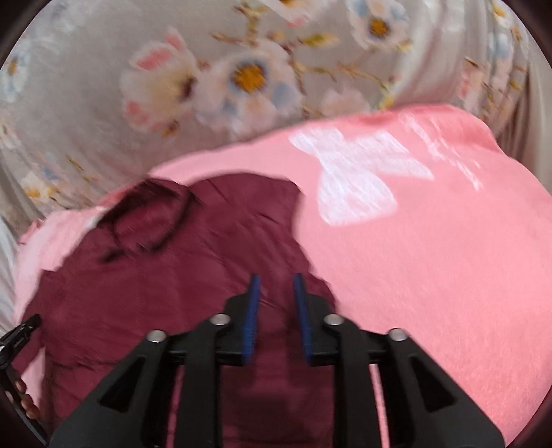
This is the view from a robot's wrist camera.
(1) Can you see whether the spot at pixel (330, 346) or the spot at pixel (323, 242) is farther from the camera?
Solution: I'd go with the spot at pixel (323, 242).
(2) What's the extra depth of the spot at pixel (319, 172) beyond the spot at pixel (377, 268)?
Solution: That's about 12.6 centimetres.
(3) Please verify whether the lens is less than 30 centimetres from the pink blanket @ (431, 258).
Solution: yes
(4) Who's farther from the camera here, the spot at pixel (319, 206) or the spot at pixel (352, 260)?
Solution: The spot at pixel (319, 206), by depth.
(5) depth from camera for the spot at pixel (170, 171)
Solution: Looks like 40.8 centimetres.
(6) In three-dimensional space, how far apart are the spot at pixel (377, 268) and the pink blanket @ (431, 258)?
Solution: approx 6.6 centimetres
